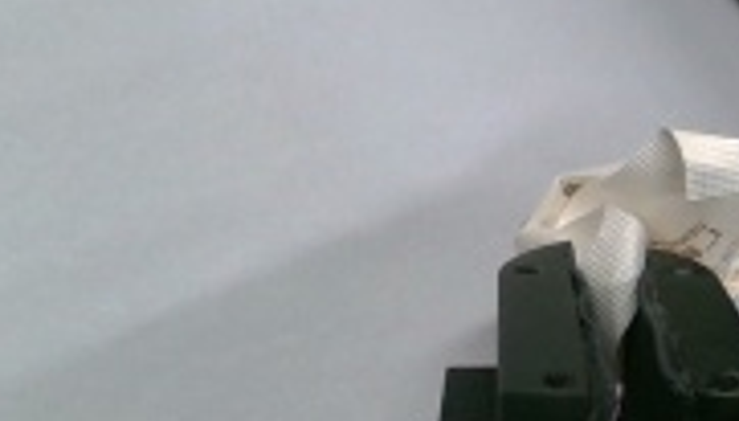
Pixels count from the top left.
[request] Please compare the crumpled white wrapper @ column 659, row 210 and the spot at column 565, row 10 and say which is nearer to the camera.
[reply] the crumpled white wrapper @ column 659, row 210
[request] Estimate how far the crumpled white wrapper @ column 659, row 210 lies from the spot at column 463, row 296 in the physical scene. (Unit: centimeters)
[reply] 4.5 centimeters
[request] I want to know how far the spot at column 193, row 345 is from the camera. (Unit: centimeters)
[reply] 13.4 centimeters
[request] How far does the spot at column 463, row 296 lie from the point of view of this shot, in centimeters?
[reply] 13.7 centimeters
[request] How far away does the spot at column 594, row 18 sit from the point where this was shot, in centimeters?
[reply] 15.7 centimeters
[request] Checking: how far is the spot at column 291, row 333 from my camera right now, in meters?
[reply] 0.135 meters
